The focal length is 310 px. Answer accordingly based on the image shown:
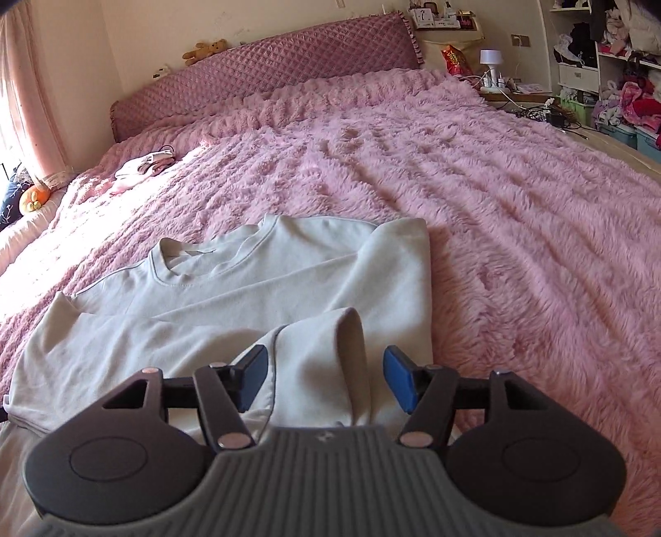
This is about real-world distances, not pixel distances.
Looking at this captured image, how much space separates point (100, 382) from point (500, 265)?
0.343m

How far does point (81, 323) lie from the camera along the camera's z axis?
284 millimetres

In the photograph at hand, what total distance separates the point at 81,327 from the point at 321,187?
366 mm

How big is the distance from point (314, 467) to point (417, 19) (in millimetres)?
1961

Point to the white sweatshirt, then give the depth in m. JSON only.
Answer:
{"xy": [248, 297], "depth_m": 0.257}

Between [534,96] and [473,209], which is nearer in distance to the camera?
[473,209]

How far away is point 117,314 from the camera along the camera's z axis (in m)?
0.280

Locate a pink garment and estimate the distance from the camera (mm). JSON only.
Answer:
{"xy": [144, 165], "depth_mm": 1027}

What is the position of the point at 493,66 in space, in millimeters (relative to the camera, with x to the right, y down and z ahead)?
(677, -851, 898)

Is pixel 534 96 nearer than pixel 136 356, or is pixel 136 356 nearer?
pixel 136 356

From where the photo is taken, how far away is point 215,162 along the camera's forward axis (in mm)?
811

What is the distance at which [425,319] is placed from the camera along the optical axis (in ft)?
0.609

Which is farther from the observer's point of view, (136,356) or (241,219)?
(241,219)

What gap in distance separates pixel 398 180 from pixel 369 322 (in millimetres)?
247

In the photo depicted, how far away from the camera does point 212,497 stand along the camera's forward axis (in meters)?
0.041

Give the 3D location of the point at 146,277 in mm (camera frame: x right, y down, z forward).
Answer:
(-223, 1, 339)

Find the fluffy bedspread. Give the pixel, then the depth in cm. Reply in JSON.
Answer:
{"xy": [496, 247], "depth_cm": 23.0}

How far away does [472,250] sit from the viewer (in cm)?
23.3

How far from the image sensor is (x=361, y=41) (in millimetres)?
1295

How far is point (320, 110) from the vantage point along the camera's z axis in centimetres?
116.8
